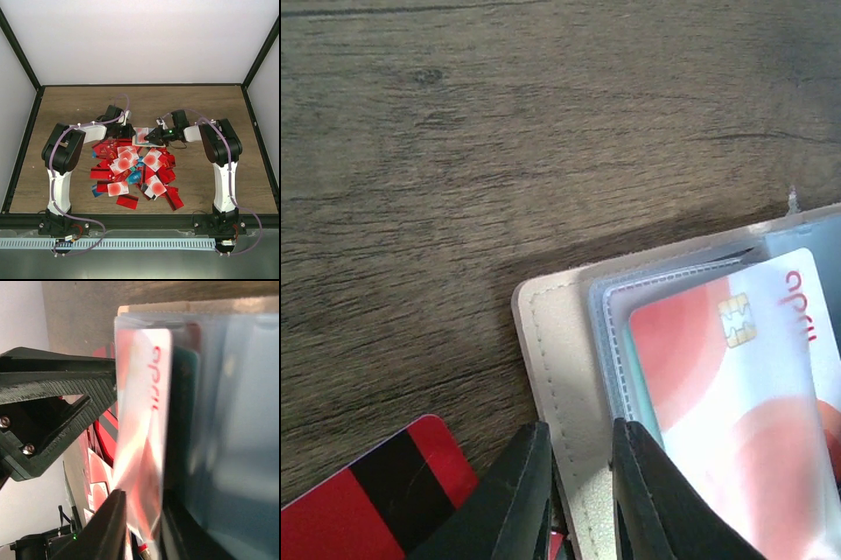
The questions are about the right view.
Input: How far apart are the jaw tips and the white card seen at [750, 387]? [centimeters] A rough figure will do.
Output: 4 centimeters
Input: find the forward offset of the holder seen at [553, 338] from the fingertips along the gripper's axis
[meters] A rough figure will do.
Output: 0.01 meters
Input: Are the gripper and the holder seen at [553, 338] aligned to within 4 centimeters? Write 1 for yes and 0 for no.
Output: 1
